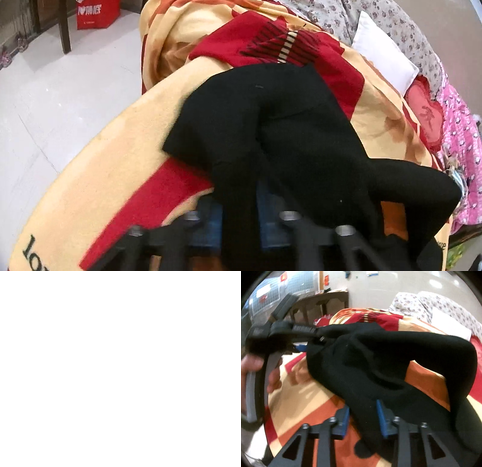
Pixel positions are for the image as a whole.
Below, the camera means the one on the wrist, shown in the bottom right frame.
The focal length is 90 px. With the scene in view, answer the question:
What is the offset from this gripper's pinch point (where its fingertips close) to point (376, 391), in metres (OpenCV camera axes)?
(0.019, -0.017, 0.003)

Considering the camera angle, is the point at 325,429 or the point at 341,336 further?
the point at 341,336

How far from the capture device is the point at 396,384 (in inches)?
5.33

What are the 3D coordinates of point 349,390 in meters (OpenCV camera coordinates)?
(-0.019, 0.017, 0.129)

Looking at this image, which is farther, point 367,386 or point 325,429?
point 367,386

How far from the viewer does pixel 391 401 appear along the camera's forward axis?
0.12 metres

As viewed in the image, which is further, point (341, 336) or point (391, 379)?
point (341, 336)

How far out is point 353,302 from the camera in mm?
1219

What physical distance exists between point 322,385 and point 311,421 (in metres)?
0.07

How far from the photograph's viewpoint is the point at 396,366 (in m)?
0.16

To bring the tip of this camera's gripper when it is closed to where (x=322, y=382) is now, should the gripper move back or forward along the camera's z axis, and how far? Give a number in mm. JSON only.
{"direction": "forward", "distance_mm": 24}

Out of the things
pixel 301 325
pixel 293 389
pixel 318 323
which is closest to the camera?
pixel 301 325

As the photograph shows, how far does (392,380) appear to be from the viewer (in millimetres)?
139

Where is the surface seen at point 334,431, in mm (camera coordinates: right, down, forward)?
(-23, 44, 64)

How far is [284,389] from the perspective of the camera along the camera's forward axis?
14.4 cm

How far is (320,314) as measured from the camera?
1.73m

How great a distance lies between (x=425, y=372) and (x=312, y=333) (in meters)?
0.23

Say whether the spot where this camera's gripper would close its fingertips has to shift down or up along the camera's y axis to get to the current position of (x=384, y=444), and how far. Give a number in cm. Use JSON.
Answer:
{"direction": "down", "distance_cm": 4.1}

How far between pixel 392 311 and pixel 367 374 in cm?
89.6

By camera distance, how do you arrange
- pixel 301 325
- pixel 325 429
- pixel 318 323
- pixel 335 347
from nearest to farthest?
pixel 325 429, pixel 301 325, pixel 335 347, pixel 318 323

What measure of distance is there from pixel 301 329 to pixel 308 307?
4.503 ft

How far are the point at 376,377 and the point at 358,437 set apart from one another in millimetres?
92

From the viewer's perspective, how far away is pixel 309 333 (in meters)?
0.12

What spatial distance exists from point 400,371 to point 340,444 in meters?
0.15

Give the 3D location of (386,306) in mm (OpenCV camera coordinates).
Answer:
(335, -968, 955)

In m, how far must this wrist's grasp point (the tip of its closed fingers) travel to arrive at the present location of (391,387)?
0.05

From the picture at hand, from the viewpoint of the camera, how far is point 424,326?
27.5 centimetres
